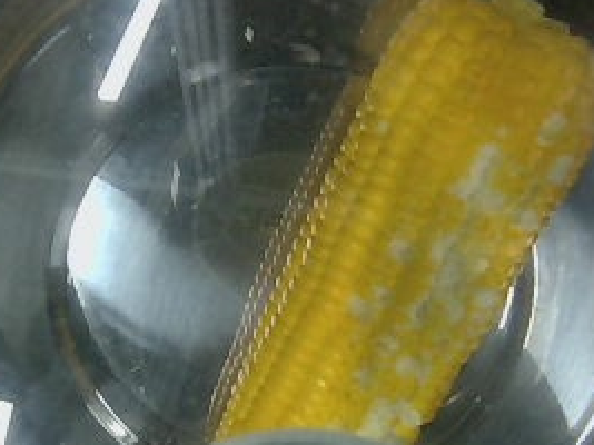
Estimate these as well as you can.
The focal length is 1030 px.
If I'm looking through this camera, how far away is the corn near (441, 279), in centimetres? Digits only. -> 23.0
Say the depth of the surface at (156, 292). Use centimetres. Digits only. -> 25.1
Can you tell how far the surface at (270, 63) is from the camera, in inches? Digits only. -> 9.4
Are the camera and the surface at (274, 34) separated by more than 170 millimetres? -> yes
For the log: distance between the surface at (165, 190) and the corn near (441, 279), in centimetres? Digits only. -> 6.9
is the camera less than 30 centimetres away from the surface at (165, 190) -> yes
